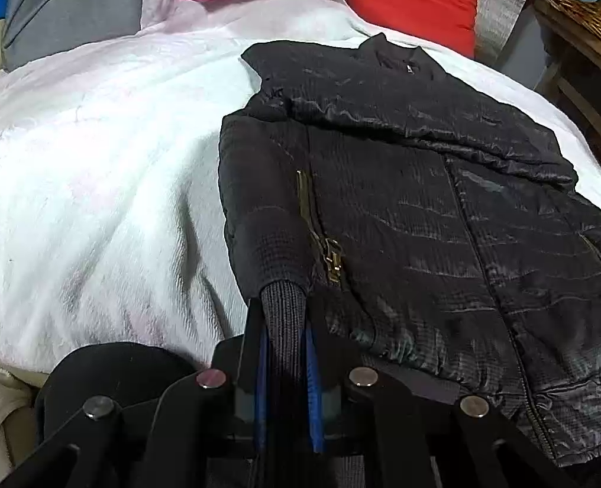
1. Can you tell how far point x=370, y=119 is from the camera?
35.7 centimetres
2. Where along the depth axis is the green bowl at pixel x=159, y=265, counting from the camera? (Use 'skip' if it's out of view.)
skip
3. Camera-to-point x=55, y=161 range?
29.6 centimetres
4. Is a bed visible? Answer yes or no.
yes
